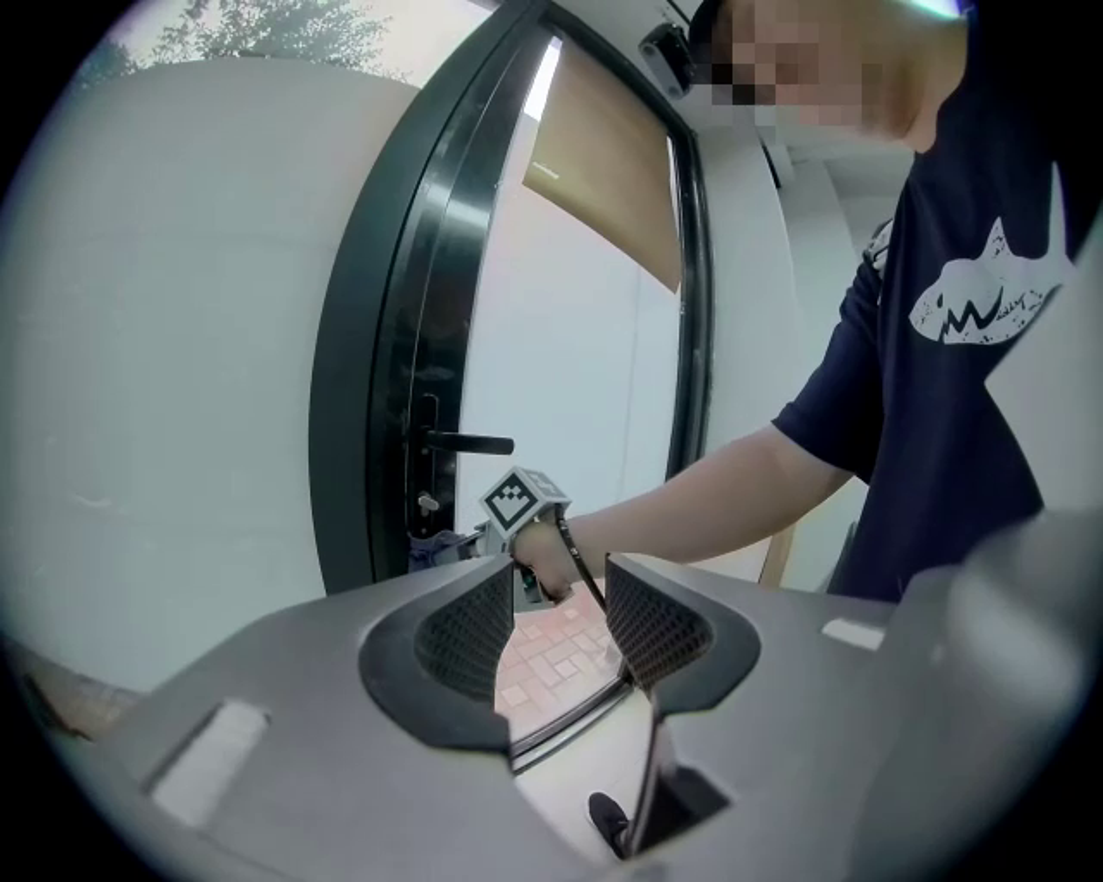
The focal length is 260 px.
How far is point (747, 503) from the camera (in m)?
0.221
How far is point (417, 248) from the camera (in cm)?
26.0
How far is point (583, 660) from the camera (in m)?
0.964
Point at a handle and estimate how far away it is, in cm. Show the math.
Position in the image: (464, 445)
Opposite edges: (422, 438), (515, 449)
Span in the image = √((515 − 422)² + (449 − 438)²) = 94 px
Physical span ≈ 12.2 cm
Depth = focal length × physical span ÷ span in the image = 260 × 12.2 ÷ 94 = 33.7 cm
